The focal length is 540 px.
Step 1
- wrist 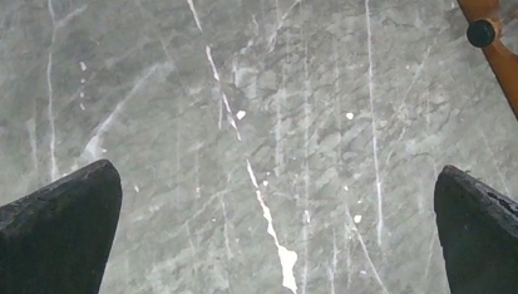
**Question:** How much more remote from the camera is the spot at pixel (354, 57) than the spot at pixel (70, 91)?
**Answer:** 0.124 metres.

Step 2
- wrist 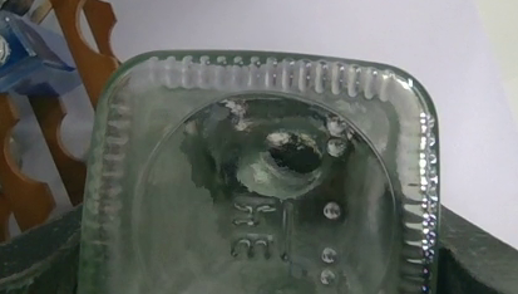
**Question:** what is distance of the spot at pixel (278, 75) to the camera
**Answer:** 0.091 metres.

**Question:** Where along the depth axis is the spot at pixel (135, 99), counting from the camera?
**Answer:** 0.090 metres.

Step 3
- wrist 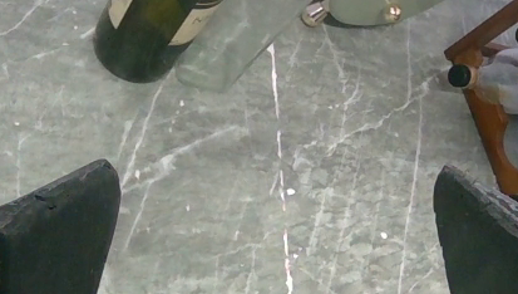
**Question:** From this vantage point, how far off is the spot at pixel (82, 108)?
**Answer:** 0.443 metres.

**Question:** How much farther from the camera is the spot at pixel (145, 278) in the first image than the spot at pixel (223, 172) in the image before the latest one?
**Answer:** 0.306 metres.

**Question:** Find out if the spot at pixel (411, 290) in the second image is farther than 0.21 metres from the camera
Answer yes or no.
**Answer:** No.

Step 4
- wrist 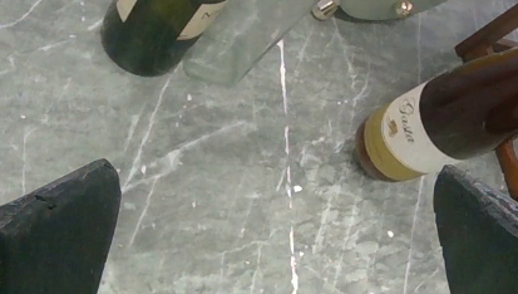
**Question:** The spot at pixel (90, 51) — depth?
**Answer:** 0.454 metres.

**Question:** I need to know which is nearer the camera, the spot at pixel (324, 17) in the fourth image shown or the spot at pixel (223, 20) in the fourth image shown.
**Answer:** The spot at pixel (223, 20) in the fourth image shown.

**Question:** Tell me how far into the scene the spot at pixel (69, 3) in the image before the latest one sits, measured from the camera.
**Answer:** 0.477 metres.

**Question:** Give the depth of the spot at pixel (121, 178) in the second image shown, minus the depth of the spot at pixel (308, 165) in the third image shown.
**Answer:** -0.446 metres.

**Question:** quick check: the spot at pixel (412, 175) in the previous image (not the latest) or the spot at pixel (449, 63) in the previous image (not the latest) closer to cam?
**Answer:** The spot at pixel (412, 175) in the previous image (not the latest).

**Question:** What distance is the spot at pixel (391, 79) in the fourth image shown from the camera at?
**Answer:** 0.638 metres.

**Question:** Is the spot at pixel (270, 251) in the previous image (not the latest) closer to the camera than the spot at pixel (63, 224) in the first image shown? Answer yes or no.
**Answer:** No.

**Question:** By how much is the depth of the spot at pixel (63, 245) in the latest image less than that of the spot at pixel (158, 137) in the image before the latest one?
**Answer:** 0.349 metres.

